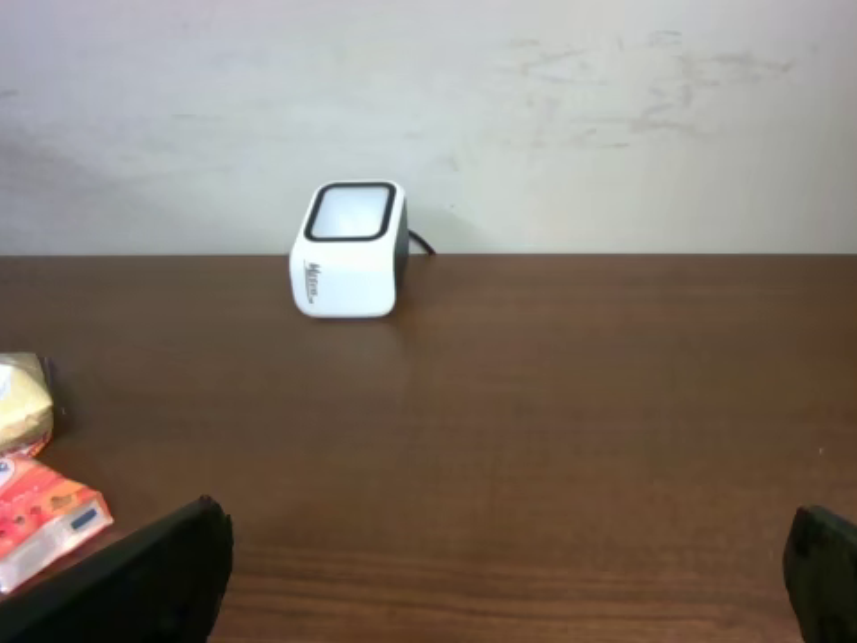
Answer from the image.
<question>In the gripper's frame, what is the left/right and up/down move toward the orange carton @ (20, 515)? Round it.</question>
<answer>24 cm left, then 14 cm down</answer>
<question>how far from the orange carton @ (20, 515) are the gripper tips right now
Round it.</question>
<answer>Approximately 31 cm</answer>
